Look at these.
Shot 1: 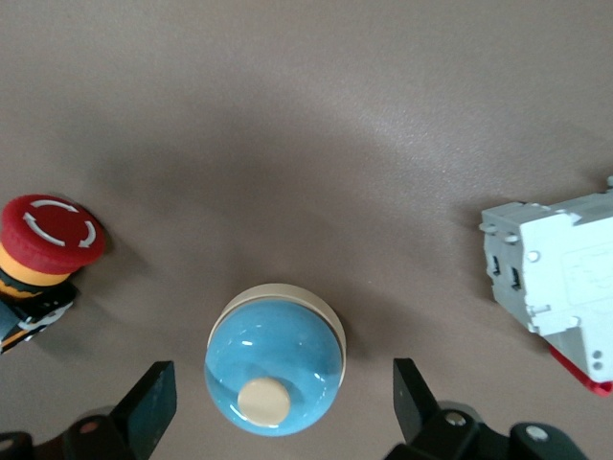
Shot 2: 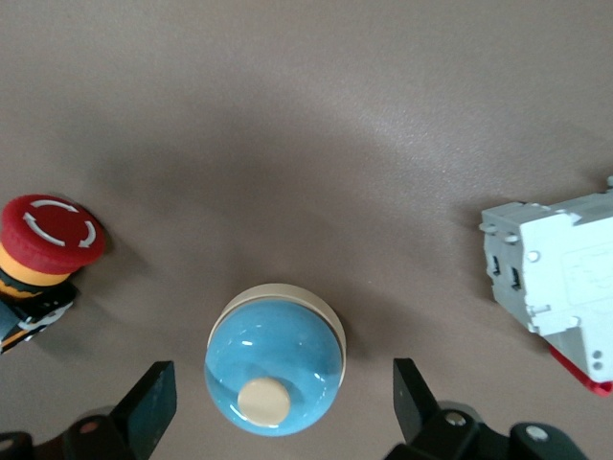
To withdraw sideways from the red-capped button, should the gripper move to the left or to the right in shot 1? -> right
